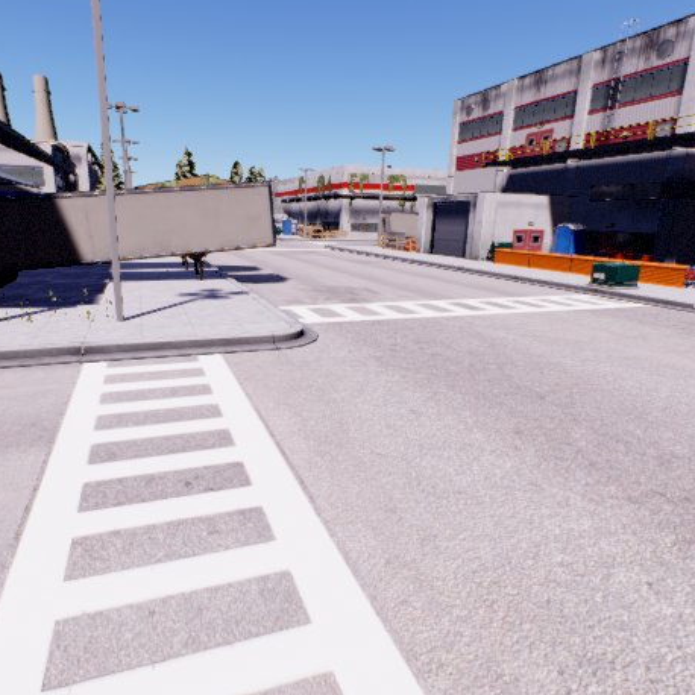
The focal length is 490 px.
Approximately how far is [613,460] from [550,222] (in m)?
36.0

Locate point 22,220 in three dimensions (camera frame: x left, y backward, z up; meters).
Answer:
(12.69, -17.87, 4.94)

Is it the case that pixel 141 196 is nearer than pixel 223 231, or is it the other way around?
pixel 141 196

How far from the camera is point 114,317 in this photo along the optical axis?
1299 centimetres

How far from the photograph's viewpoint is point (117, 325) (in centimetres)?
1212

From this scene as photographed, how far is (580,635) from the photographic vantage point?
12.7 ft

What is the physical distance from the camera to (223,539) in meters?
4.65

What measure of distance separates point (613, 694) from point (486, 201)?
118ft

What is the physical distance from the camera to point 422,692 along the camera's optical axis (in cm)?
330

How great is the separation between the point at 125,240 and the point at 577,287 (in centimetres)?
2051

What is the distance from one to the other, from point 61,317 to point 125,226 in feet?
26.4

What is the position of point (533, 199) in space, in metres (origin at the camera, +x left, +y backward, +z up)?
(-13.80, -37.69, 11.13)

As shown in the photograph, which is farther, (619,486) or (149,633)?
(619,486)

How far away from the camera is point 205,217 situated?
2059 centimetres

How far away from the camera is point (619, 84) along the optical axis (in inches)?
1363

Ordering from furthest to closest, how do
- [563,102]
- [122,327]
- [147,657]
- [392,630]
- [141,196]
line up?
1. [563,102]
2. [141,196]
3. [122,327]
4. [392,630]
5. [147,657]

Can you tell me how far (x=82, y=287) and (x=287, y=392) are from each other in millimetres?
17997

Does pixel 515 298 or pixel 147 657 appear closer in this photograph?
pixel 147 657

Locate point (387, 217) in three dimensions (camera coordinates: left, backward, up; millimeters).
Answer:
(-4563, -57925, 15375)

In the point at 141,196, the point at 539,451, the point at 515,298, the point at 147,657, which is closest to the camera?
the point at 147,657

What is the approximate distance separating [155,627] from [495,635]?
102 inches

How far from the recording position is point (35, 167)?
49.9 m

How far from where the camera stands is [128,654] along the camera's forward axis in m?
3.36
